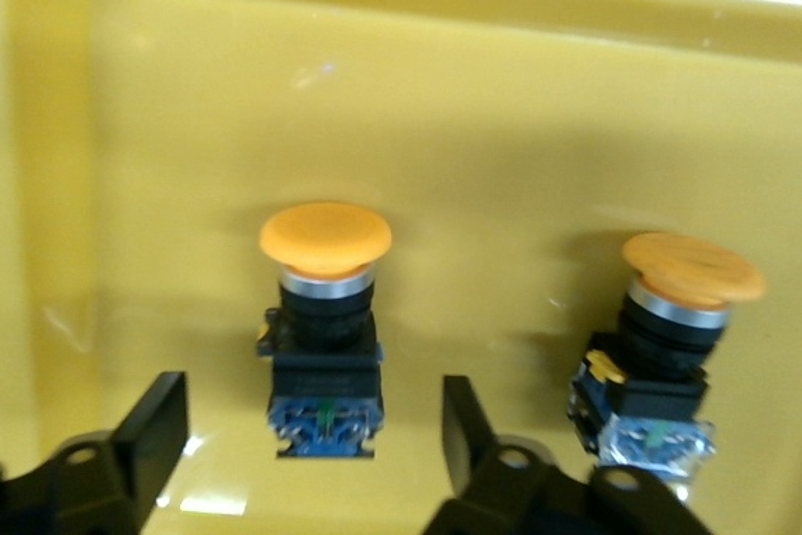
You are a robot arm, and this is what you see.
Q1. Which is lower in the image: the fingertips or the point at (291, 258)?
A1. The fingertips

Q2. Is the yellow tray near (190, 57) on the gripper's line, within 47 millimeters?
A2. No

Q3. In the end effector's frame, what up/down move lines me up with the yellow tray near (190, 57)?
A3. Up by 103 millimeters

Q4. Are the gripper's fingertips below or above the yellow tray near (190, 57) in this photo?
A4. Below

